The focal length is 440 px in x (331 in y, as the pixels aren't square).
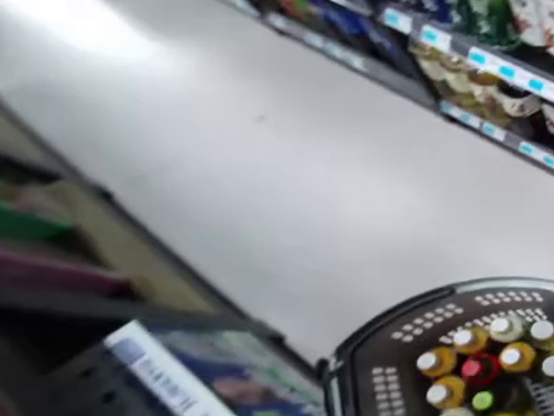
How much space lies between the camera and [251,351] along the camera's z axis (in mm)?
1065

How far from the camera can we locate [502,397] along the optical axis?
725mm

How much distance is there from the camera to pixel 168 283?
54.15 inches

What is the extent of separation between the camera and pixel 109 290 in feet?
4.591
